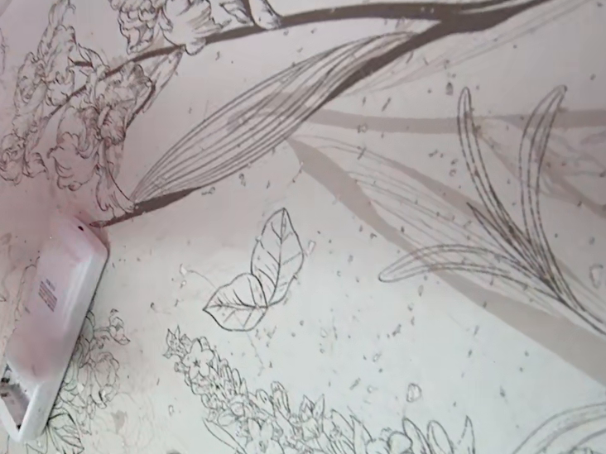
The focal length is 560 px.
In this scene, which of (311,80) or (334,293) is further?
(311,80)

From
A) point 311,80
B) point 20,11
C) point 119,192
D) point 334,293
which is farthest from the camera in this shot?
point 20,11

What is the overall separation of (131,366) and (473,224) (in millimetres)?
198

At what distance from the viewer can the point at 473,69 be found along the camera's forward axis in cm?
22.4

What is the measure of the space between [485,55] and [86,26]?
279 mm

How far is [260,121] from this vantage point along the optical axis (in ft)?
0.911

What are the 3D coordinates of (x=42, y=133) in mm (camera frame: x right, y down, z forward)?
(-197, -66, 398)

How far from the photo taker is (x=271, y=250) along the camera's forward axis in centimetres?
26.3

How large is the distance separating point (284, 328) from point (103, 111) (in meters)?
0.198

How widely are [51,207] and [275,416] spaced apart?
0.759 ft

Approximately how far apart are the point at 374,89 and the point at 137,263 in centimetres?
16.2

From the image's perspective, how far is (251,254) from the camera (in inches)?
10.60

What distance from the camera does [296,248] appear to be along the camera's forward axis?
10.05 inches

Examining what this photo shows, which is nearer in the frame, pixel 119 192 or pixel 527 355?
pixel 527 355

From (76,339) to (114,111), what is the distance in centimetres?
14.0

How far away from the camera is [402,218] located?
0.229m

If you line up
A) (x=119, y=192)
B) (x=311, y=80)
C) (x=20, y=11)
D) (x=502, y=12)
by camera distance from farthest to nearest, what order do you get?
(x=20, y=11) > (x=119, y=192) > (x=311, y=80) > (x=502, y=12)

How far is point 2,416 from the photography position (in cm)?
35.3

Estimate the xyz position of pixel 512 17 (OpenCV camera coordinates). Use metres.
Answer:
(0.069, -0.067, 0.219)

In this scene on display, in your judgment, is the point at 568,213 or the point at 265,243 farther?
the point at 265,243

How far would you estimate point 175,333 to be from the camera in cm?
29.1

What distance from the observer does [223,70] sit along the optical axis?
29.8cm

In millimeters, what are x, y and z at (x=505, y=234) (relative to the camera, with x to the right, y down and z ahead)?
(66, 3, 208)
